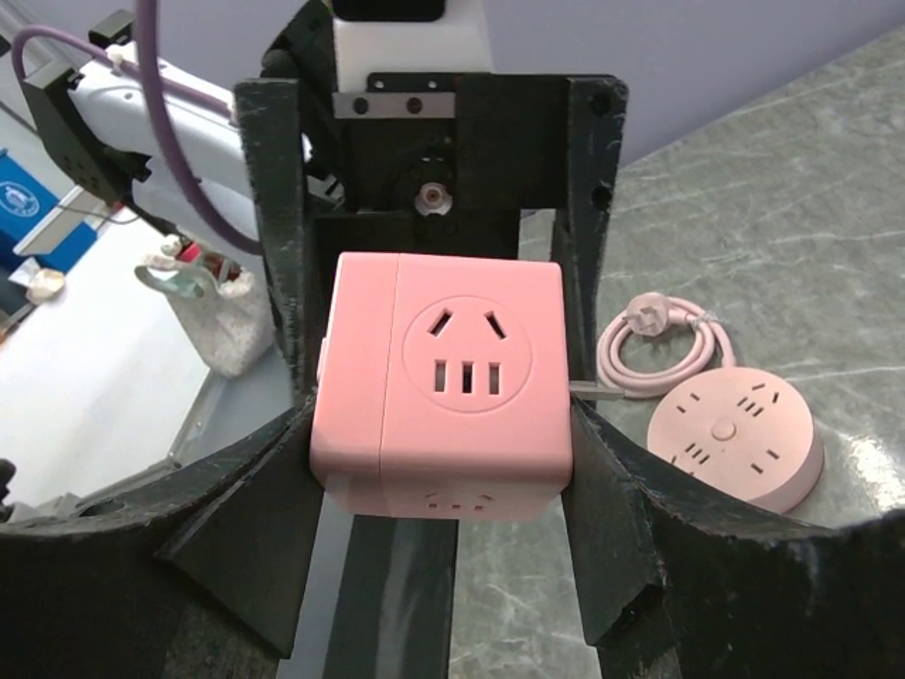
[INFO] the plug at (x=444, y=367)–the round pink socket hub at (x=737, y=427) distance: 11 in
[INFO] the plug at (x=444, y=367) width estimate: 2 in
